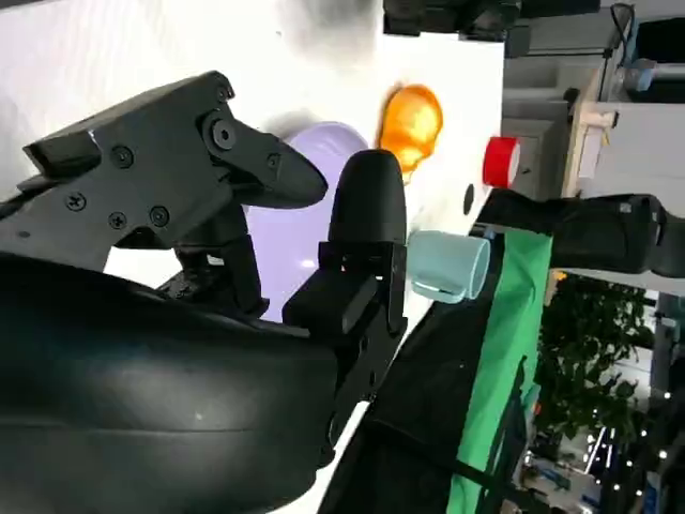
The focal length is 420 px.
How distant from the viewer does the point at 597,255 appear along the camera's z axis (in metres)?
1.392

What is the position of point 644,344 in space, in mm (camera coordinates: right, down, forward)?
(3026, 839, 4161)

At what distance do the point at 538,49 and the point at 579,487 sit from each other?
13.351 ft

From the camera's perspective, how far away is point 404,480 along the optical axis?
77.8cm

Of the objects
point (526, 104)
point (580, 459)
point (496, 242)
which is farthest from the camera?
point (580, 459)

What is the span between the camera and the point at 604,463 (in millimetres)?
4106

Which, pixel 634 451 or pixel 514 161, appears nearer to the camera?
pixel 514 161

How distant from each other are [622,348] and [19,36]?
5031mm

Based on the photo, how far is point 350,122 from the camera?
37.0 cm

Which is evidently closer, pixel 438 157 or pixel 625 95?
pixel 438 157

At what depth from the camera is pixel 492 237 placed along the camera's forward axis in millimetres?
1288

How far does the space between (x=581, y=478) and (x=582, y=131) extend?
370.4 cm

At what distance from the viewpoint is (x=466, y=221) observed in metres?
0.774

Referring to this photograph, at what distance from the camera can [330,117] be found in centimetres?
34.2

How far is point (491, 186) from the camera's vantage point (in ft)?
2.794

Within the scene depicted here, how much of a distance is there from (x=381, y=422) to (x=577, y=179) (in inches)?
75.61

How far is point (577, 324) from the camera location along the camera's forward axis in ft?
13.693

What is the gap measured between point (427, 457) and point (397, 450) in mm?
58

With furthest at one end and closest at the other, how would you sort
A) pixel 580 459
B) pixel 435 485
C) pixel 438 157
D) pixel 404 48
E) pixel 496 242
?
1. pixel 580 459
2. pixel 496 242
3. pixel 435 485
4. pixel 438 157
5. pixel 404 48

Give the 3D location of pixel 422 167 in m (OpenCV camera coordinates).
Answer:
(0.102, -0.120, 0.539)

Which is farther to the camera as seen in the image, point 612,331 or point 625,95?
point 612,331

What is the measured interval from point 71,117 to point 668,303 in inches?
206.59

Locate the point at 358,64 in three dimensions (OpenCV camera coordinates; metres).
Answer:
(0.013, -0.169, 0.360)
